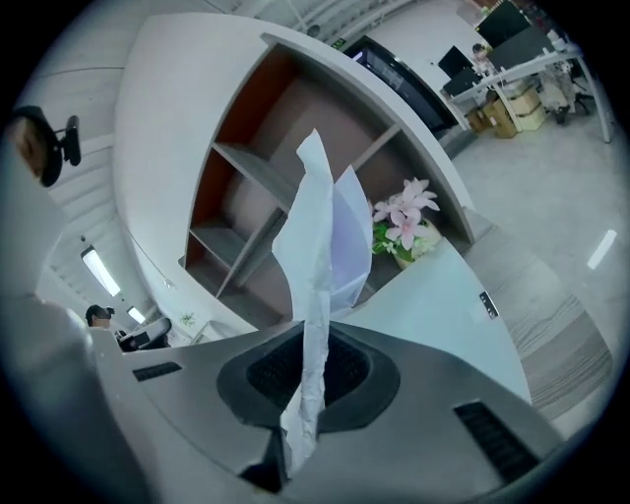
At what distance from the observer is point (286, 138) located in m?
0.329

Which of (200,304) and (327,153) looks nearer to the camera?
(327,153)

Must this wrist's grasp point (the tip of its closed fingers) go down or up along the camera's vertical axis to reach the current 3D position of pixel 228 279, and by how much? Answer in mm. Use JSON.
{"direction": "down", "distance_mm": 54}

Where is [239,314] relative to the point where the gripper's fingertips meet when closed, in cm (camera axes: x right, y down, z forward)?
(-36.5, 26.6, 54.5)

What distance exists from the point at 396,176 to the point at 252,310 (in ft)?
2.671

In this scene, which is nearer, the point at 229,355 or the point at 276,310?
the point at 229,355

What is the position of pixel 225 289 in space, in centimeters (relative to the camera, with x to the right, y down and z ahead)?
(-45.2, 20.3, 67.2)

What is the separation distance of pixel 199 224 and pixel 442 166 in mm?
730

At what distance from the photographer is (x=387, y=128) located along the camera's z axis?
208 millimetres

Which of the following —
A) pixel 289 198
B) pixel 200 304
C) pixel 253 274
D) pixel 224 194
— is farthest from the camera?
pixel 200 304

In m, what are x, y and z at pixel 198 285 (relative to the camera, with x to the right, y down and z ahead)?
(-0.867, 0.269, 0.920)

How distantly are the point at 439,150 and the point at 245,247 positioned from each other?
0.537 meters

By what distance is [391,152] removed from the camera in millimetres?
275

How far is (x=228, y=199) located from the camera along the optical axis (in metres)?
0.466

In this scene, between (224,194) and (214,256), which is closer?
(224,194)

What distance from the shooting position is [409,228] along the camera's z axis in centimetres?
22.6

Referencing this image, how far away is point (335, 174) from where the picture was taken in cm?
35.3

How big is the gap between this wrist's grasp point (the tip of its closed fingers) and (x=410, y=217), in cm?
22.6

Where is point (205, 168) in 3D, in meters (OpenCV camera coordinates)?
(-0.274, -0.202, 0.293)

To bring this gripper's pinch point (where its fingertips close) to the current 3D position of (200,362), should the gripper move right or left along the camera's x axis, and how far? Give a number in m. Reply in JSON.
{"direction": "left", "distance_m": 0.044}

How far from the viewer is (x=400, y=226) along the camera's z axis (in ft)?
0.776

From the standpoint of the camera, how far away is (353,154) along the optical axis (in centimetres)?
31.4

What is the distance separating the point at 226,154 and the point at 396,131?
0.326 m

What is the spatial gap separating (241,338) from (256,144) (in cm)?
46.0

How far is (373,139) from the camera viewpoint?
0.922 feet

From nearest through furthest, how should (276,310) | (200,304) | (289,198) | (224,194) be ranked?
(289,198), (224,194), (276,310), (200,304)

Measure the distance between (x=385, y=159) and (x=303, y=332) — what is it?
369mm
